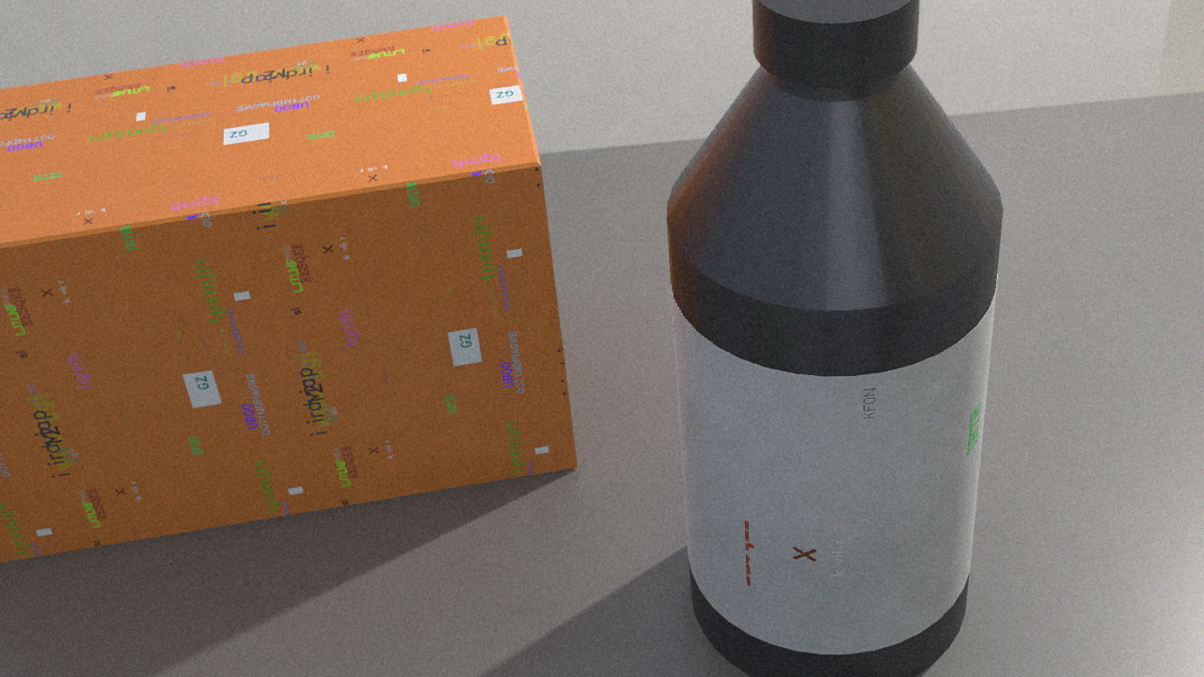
The bottle near [832, 351] has a depth from the camera of 31 cm.
Weighing the point at [1158, 469] against the point at [595, 109] for camera distance, the nearer is the point at [1158, 469].
The direct distance between the point at [313, 583] and the point at [558, 637] works out to 7 cm.
